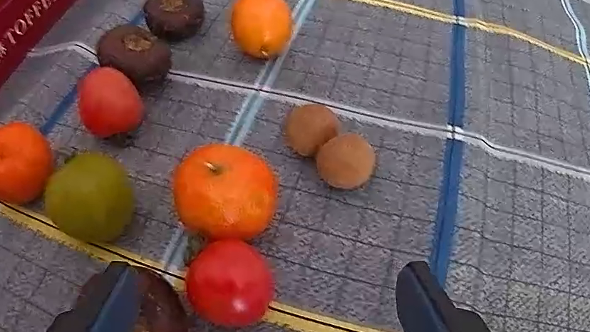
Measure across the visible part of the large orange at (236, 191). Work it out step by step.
Actual size ≈ 3.9 cm
Opposite edges: (173, 190), (276, 192)
Size in pixels = √((276 − 173)² + (192 − 190)²) = 103 px
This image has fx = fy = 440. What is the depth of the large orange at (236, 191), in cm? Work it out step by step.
Distance from the camera = focal length × actual size ÷ size in pixels = 440 × 3.9 ÷ 103 = 16.7 cm
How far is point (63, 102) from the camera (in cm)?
23.4
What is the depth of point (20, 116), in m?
0.216
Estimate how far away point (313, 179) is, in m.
0.197
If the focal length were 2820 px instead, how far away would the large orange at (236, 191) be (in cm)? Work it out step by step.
Distance from the camera = focal length × actual size ÷ size in pixels = 2820 × 3.9 ÷ 103 = 106.8 cm
